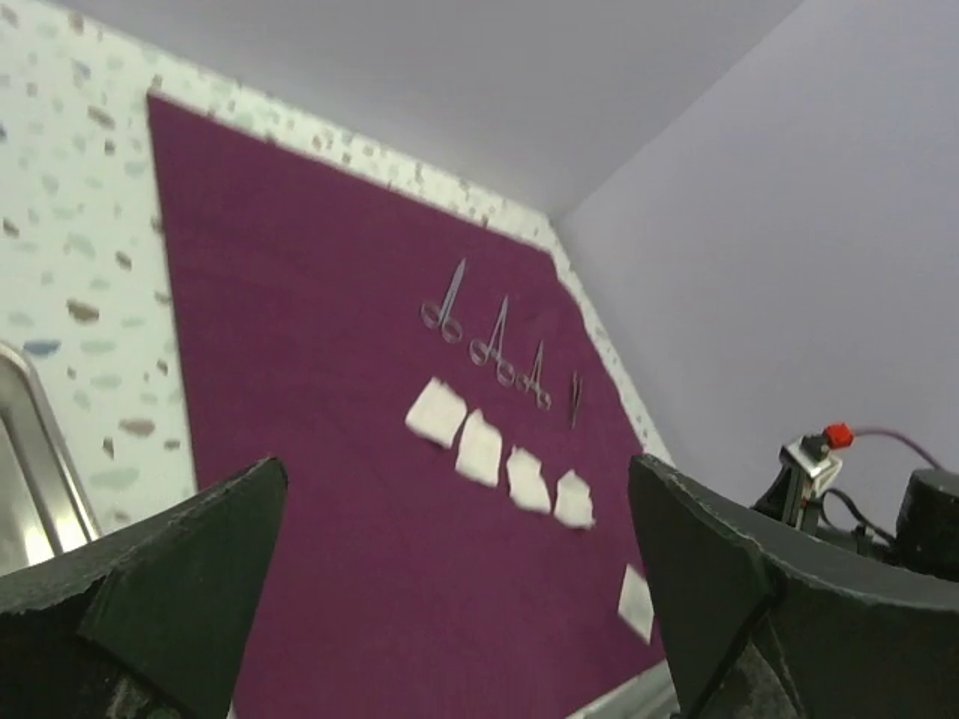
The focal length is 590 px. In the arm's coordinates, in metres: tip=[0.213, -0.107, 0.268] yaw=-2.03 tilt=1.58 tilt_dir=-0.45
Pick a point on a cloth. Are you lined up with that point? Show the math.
Cloth: pixel (346, 451)
Going straight down, the gripper lands at: (129, 679)
Error right in the picture ≈ 0.097 m
Error up in the picture ≈ 0.184 m
Picture right, in the arm's axes = (cos(yaw), sin(yaw)) = (cos(-2.03), sin(-2.03)) = (-0.443, -0.896)
Picture up, in the arm's axes = (-sin(yaw), cos(yaw)) = (0.896, -0.443)
Move = error right × picture right + error up × picture up = 0.097 × (-0.443, -0.896) + 0.184 × (0.896, -0.443) = (0.122, -0.168) m
Target = tip + move = (0.213, -0.107) + (0.122, -0.168) = (0.335, -0.275) m
Distance to move = √(0.122² + (-0.168)²) = 0.208 m
Lined up (within 0.02 m)? 0.208 ≥ 0.02, so no
